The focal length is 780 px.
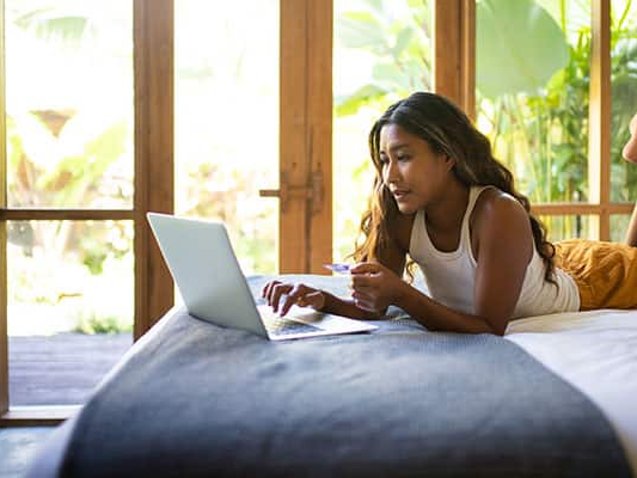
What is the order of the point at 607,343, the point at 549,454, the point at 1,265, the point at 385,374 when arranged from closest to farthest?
the point at 549,454, the point at 385,374, the point at 607,343, the point at 1,265

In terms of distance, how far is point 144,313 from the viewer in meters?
2.95

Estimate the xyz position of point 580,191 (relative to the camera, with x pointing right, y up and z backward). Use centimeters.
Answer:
(121, 22, -357)

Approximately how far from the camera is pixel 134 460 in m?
0.85

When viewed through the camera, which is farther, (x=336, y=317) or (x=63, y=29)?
(x=63, y=29)

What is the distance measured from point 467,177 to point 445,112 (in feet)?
0.51

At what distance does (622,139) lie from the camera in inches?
130

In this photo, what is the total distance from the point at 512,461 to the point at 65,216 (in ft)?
7.70

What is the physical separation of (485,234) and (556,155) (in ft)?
7.06

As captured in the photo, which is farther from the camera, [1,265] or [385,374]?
[1,265]

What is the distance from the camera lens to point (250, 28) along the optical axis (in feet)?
9.92

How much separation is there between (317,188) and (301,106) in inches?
12.3

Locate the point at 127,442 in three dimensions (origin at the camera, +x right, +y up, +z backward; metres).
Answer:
(-0.21, -0.22, -0.87)

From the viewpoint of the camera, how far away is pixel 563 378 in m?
1.05

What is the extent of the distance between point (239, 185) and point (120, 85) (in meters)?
0.59

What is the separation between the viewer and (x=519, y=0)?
3252 millimetres

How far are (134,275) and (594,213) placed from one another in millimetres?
1830

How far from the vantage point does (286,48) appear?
2956 millimetres

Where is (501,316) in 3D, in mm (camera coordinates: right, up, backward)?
(355, -150, -1504)

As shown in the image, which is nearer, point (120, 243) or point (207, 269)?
point (207, 269)

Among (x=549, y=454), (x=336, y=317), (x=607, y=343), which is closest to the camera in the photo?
(x=549, y=454)

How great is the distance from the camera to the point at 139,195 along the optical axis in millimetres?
2895

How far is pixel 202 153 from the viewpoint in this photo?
3.09 meters
